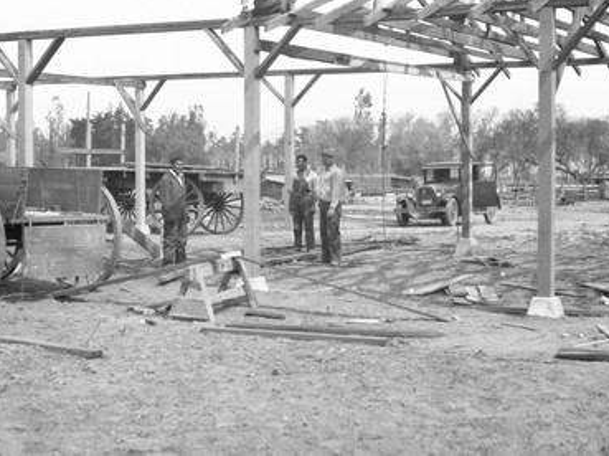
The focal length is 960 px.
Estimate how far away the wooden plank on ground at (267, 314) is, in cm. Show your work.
Opposite edges: (245, 312), (285, 316)
Physical size ~ 40.4 cm
Size in the image = sqrt((285 - 245)**2 + (316 - 312)**2) = 40 px
Depth = focal length * physical size / size in the image = 960 * 40.4 / 40 = 969.6 cm
